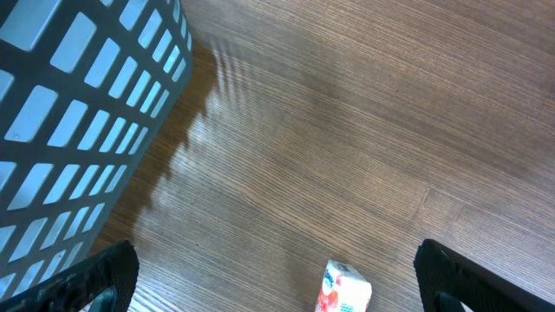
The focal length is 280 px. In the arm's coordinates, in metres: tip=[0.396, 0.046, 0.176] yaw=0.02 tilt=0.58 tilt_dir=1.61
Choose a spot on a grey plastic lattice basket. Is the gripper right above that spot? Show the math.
Grey plastic lattice basket: at (95, 53)
Going straight down, the gripper lands at: (278, 214)
Error right in the picture ≈ -0.092 m
Error up in the picture ≈ 0.090 m
Picture right, in the arm's axes = (cos(yaw), sin(yaw)) = (cos(0.02), sin(0.02)) = (1.000, 0.020)
Picture up, in the arm's axes = (-sin(yaw), cos(yaw)) = (-0.020, 1.000)
Move = error right × picture right + error up × picture up = -0.092 × (1.000, 0.020) + 0.090 × (-0.020, 1.000) = (-0.094, 0.088) m
Goal = tip + move = (0.396, 0.046) + (-0.094, 0.088) = (0.302, 0.134) m
Length of the move = √((-0.094)² + 0.088²) = 0.129 m
Lined up (within 0.02 m)? 0.129 ≥ 0.02, so no
